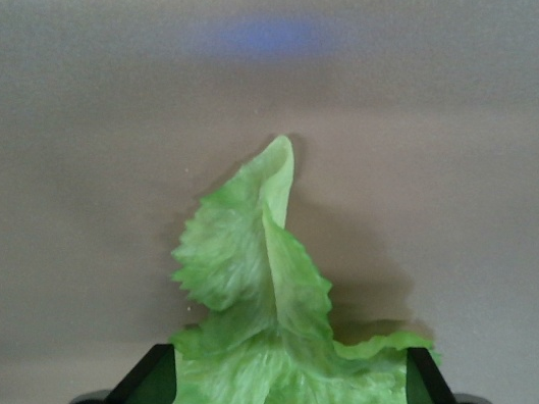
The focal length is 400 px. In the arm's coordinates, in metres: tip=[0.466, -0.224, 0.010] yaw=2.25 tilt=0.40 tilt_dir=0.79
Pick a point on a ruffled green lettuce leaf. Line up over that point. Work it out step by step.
Ruffled green lettuce leaf: pixel (265, 348)
Going straight down, the gripper lands at: (294, 355)
Error right in the picture: about -0.012 m
Error up in the picture: about 0.004 m
Picture right, in the arm's axes = (cos(yaw), sin(yaw)) = (cos(2.25), sin(2.25)) = (-0.628, 0.778)
Picture up, in the arm's axes = (-sin(yaw), cos(yaw)) = (-0.778, -0.628)
Move = error right * picture right + error up * picture up = -0.012 * (-0.628, 0.778) + 0.004 * (-0.778, -0.628) = (0.004, -0.012) m
Target = tip + move = (0.466, -0.224) + (0.004, -0.012) = (0.470, -0.236) m
Length of the move = sqrt(0.004^2 + (-0.012)^2) = 0.013 m
Lined up to begin with (within 0.02 m)? 0.013 < 0.02, so yes
